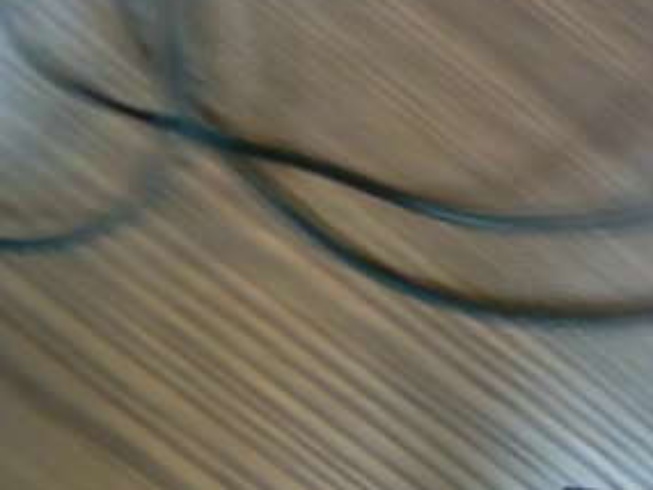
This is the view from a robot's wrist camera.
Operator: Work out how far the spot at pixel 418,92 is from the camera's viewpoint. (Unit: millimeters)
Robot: 184 millimeters
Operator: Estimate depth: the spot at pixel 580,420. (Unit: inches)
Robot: 8.6 inches
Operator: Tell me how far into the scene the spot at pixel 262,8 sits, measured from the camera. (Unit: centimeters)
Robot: 18.1 centimeters
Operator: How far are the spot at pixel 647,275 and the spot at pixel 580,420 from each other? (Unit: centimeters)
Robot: 4.8 centimeters
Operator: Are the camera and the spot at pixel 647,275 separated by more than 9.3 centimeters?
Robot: Yes
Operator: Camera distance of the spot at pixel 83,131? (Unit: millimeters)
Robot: 205 millimeters
